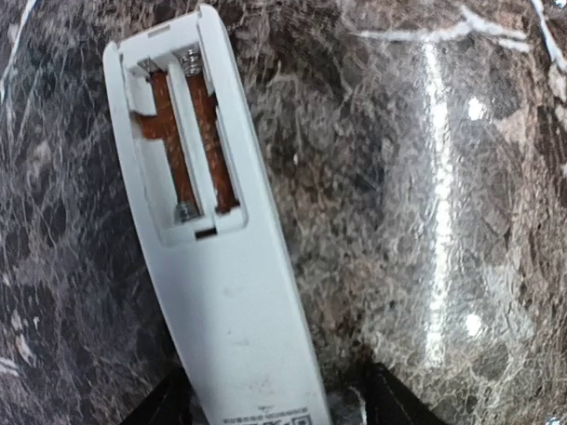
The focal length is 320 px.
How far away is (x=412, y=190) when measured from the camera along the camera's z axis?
0.092m

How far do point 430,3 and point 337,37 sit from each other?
0.039m

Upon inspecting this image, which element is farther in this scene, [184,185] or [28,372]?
[28,372]

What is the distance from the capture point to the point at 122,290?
0.100 m

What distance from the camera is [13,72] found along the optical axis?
100 mm

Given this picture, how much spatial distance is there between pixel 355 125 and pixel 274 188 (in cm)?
3.1

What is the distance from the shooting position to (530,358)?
3.58 inches

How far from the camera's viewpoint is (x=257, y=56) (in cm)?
9.3

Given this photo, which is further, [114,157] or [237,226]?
[114,157]

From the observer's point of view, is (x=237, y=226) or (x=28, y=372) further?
(x=28, y=372)

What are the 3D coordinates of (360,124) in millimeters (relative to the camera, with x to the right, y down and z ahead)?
(23, -27, 92)

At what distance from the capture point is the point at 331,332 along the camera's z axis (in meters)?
0.096

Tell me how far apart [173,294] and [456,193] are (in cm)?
8.8

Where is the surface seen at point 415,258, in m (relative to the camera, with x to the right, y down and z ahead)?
(0.041, 0.014, 0.093)

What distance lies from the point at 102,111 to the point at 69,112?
0.017 metres

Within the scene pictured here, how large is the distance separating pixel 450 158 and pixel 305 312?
0.218 feet

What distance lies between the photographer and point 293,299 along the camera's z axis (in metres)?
0.075

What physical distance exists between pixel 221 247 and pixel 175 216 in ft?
0.055

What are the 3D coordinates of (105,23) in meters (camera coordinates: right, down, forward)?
(-0.069, -0.074, 0.096)

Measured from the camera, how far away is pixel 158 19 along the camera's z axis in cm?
9.5

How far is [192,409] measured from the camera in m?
0.101
